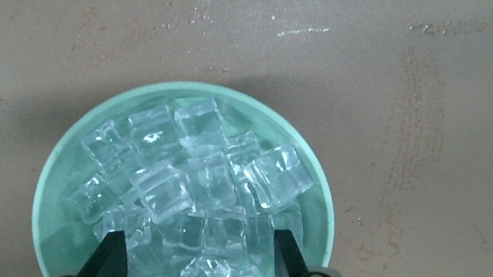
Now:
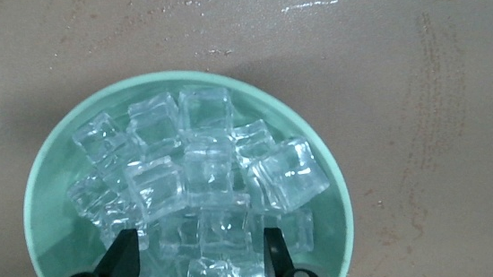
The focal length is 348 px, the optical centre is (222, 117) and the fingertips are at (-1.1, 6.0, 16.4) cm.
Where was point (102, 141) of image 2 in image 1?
[108, 146]
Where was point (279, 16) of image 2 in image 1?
[274, 40]
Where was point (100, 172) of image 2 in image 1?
[106, 174]
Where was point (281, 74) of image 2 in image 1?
[274, 94]
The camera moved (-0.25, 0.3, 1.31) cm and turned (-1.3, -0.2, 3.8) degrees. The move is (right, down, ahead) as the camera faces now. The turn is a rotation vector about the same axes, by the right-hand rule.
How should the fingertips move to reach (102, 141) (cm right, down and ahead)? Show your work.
Match in image 1: (108, 146)
Lens distortion: small
Corrected for the turn = (108, 146) rotated by (1.3, 0.2, -3.8) degrees = (111, 145)
Parallax in x = 111 - 102 = 9 px, too small to triangulate
Depth ≈ 15.0 cm
Right of the camera = (x - centre x) * depth / focal length = (102 - 222) * 15.0 / 348 = -5.2 cm
Down from the camera = (y - centre y) * depth / focal length = (141 - 117) * 15.0 / 348 = 1.0 cm
Offset = (right, down, depth) - fingertips = (-5.2, 1.0, 15.0) - (-1.1, 6.0, 16.4) = (-4.1, -5.0, -1.4) cm
Between the fingers? no
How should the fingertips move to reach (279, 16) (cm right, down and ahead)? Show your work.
Match in image 1: (274, 40)
Lens distortion: small
Corrected for the turn = (274, 40) rotated by (1.3, 0.2, -3.8) degrees = (270, 28)
Parallax in y = 28 - 16 = 12 px
Pixels from centre = 28 - 117 = -89 px
Depth = (focal length * move down - pixels from centre * move ahead) / parallax = (348 * 0.3 - (-89) * 1.31) / 12 = (104.4 - (-116.59)) / 12 = 220.99 / 12 = 18.4 cm
Right of the camera = (x - centre x) * depth / focal length = (279 - 222) * 18.4 / 348 = 3.0 cm
Down from the camera = (y - centre y) * depth / focal length = (16 - 117) * 18.4 / 348 = -5.3 cm
Offset = (right, down, depth) - fingertips = (3.0, -5.3, 18.4) - (-1.1, 6.0, 16.4) = (4.1, -11.3, 2.0) cm
Between the fingers? no
